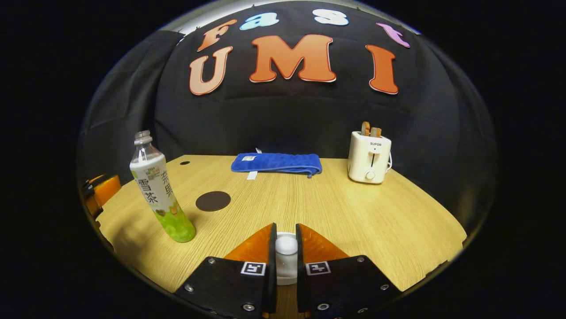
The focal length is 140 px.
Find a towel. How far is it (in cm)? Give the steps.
Location: (264, 162)
Edge pixels: (232, 164), (321, 166)
Apparent size = sqrt((321 - 232)^2 + (166 - 164)^2) = 89 px
Physical size ≈ 36.7 cm
Distance from the camera = focal length * physical size / apparent size = 140 * 36.7 / 89 = 57.7 cm
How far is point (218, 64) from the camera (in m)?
0.519
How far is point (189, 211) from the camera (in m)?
0.279
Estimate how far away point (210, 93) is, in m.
0.592
